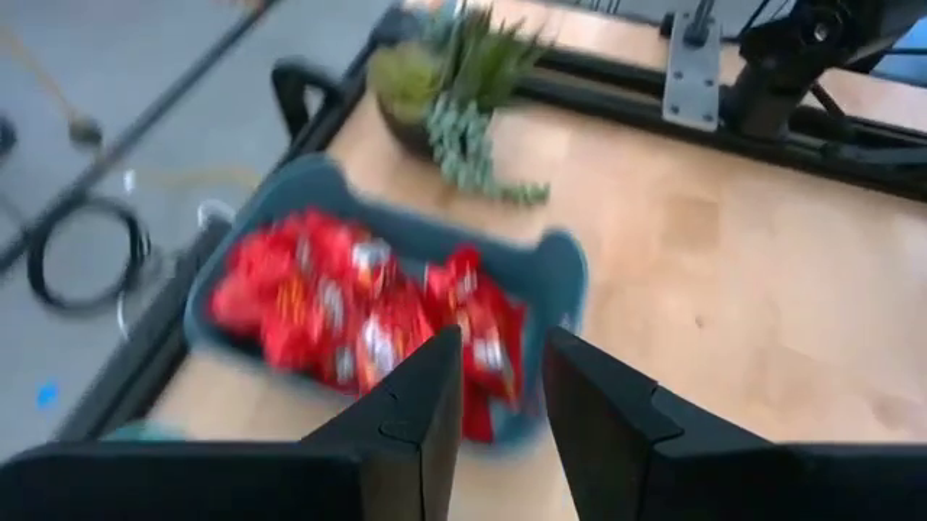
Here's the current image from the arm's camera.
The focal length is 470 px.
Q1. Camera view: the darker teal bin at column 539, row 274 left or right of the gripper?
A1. With the gripper as reference, the darker teal bin at column 539, row 274 sits to the right.

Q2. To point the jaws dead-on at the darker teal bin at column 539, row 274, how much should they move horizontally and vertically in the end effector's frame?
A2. To center the darker teal bin at column 539, row 274 on the tool axis, the gripper moves 3.7 cm right and 5.7 cm down.

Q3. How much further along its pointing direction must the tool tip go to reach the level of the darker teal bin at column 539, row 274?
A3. Along the tool axis, the darker teal bin at column 539, row 274 sits beyond the tool tip by 19.4 cm.

